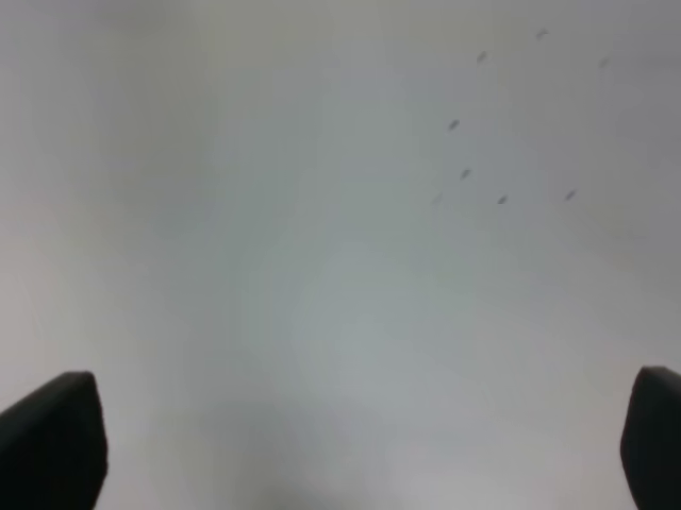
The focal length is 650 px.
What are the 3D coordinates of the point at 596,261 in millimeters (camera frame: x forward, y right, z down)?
(343, 135, 6)

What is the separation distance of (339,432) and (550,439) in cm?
11.7

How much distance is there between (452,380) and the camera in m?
0.363

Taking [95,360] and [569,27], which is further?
[95,360]

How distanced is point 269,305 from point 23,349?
0.524 ft

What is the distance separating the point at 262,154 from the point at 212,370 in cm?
13.1

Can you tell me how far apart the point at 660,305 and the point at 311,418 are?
20.0cm

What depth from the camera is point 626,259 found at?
0.341 metres

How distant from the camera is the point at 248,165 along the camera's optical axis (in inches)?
14.48

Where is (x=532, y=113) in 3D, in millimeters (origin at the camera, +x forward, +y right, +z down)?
(340, 101, -72)

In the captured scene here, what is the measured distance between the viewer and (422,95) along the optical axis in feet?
1.142

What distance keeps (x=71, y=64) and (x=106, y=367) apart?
180 millimetres

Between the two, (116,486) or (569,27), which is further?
(116,486)

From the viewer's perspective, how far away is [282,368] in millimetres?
378

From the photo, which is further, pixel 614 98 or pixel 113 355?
pixel 113 355

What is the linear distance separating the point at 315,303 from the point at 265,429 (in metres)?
0.083

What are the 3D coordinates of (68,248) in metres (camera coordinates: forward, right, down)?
(0.392, -0.163, -0.002)

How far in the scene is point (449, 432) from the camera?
14.43 inches

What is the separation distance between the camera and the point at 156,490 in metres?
0.400

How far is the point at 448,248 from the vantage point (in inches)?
13.97

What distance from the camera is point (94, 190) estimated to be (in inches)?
15.15
